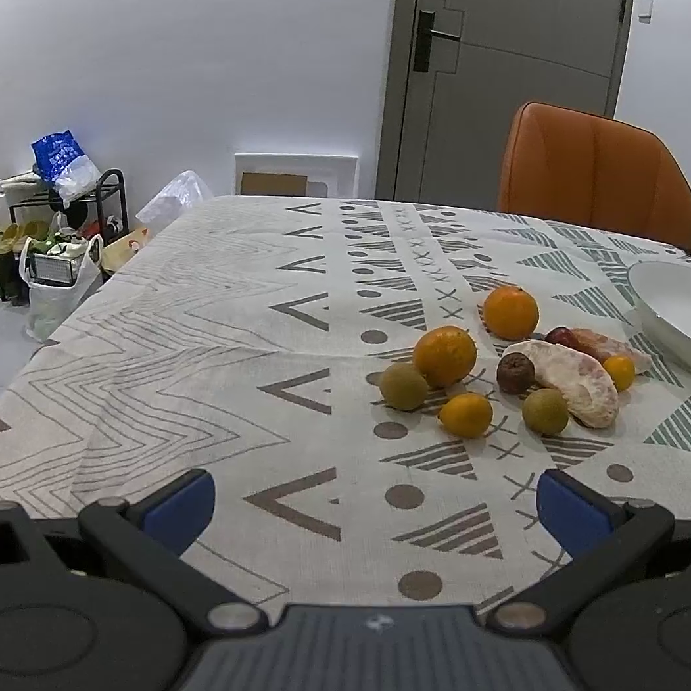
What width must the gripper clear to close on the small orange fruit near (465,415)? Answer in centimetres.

2.6 cm

